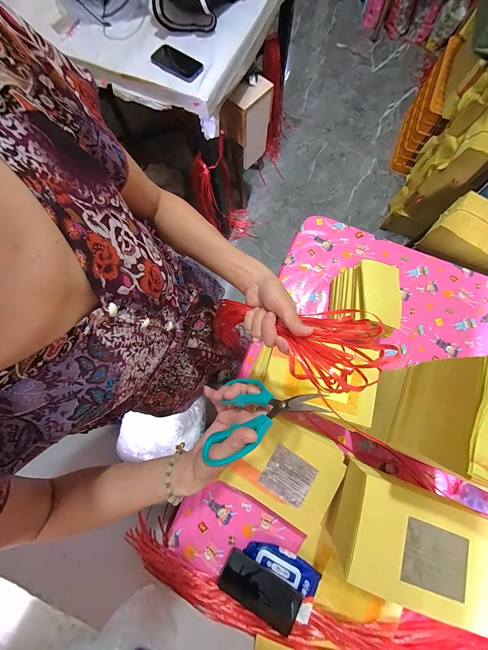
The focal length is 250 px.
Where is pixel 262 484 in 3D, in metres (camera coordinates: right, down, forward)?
(0.044, 0.343, 0.537)

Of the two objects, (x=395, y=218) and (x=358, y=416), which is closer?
(x=358, y=416)

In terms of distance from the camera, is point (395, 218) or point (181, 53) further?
point (395, 218)

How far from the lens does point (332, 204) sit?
1.562m

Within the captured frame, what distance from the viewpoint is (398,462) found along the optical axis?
1.926ft

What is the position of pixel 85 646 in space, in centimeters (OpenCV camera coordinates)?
(-24.7, 50.5, 41.2)

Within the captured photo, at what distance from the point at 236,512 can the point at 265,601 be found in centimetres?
25.7

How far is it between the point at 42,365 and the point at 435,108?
2.040 metres

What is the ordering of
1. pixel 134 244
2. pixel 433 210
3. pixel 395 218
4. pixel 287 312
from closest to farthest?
pixel 134 244 → pixel 287 312 → pixel 433 210 → pixel 395 218

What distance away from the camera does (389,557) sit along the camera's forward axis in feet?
1.301

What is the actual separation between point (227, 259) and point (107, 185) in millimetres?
186

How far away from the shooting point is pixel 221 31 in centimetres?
77.6

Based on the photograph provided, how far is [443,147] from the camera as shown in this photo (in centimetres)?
105.8

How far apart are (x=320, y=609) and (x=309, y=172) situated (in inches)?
77.00

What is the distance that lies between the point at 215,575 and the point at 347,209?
1.836m

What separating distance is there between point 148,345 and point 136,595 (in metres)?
0.467

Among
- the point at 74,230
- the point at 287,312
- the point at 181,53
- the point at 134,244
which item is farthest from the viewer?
the point at 181,53

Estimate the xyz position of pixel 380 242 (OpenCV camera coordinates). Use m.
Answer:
(0.403, -0.245, 0.690)

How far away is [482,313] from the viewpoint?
64.1cm

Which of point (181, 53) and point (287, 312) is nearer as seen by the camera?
point (287, 312)

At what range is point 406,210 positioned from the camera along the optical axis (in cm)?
131.4

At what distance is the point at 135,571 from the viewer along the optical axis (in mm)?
553

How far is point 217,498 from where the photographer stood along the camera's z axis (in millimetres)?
585
